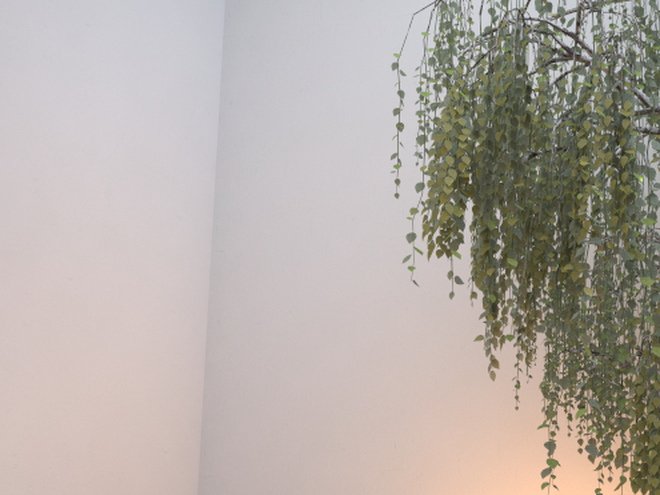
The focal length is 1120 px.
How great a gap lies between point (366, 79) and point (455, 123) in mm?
2019

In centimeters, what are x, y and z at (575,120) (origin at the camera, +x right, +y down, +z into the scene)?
(50, -29, 251)

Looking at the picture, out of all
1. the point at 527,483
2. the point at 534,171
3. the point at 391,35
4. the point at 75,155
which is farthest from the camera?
the point at 391,35

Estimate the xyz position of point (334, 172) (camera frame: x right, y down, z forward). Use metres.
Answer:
(0.01, -0.28, 4.70)

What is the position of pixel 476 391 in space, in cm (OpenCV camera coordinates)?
(49, 51, 416)

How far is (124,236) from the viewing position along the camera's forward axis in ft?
14.8

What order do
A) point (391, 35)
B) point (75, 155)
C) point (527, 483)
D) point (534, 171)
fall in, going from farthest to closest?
point (391, 35) > point (75, 155) > point (527, 483) > point (534, 171)

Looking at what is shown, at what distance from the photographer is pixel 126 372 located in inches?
175

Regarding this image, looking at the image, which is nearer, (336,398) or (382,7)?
(336,398)

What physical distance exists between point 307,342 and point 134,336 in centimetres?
57

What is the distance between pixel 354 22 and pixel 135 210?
3.55 feet

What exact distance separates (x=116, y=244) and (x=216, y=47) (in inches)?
40.0

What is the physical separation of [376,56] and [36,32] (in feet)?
3.68

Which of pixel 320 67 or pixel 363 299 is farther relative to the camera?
pixel 320 67

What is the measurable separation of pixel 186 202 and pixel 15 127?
0.76 m

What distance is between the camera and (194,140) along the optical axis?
16.1 ft

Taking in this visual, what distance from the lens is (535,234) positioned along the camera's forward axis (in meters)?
2.66

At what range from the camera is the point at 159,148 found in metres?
4.73

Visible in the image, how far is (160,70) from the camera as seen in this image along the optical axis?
4.79 meters

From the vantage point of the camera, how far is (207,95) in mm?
4994

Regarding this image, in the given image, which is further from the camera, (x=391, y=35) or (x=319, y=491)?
(x=391, y=35)

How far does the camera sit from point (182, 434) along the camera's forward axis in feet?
15.2

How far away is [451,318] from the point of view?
169 inches
